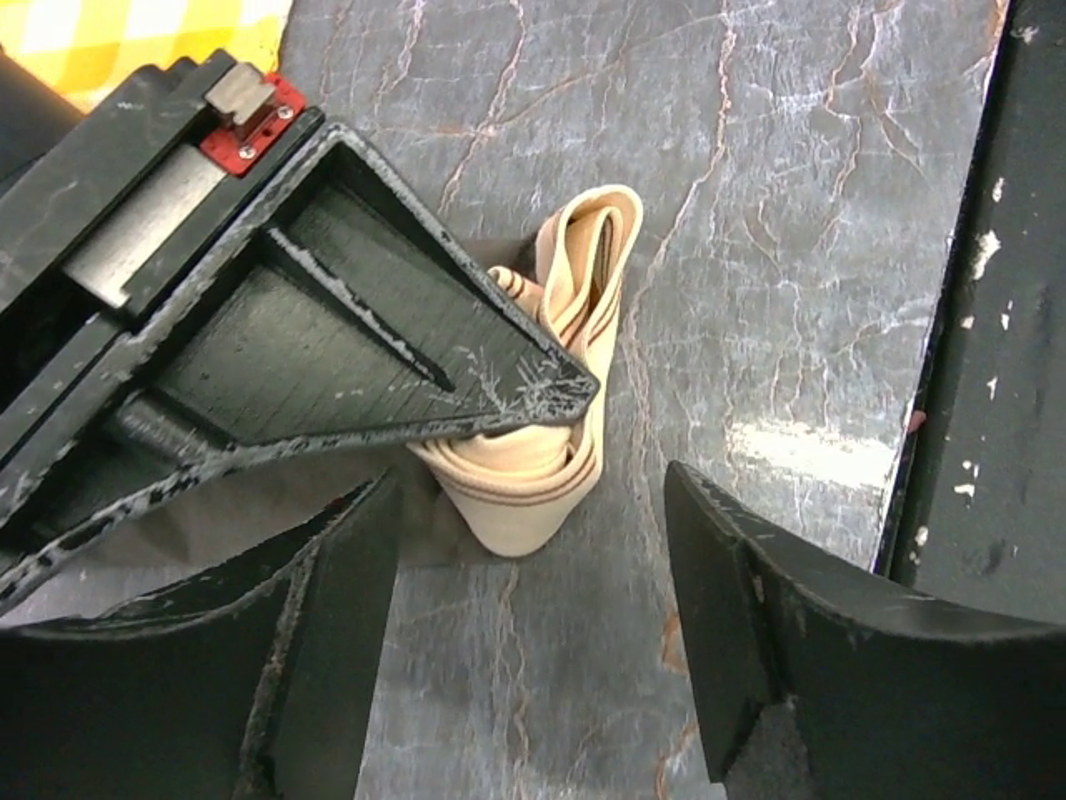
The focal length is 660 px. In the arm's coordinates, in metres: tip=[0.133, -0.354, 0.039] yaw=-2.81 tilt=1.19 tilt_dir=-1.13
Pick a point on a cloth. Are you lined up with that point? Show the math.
Cloth: pixel (517, 482)
Going straight down, the gripper lands at: (535, 484)
Error right in the image ~ -0.003 m
Error up in the image ~ 0.000 m
Image right, in the arm's axes = (cos(yaw), sin(yaw)) = (cos(-2.81), sin(-2.81)) = (-0.946, -0.326)
Image up, in the arm's axes = (-sin(yaw), cos(yaw)) = (0.326, -0.946)
Move = error right * image right + error up * image up = -0.003 * (-0.946, -0.326) + 0.000 * (0.326, -0.946) = (0.003, 0.001) m
Target = tip + move = (0.133, -0.354) + (0.003, 0.001) = (0.136, -0.353) m
Distance to move = sqrt(0.003**2 + 0.001**2) = 0.003 m
Lined up (within 0.02 m)? 0.003 < 0.02, so yes
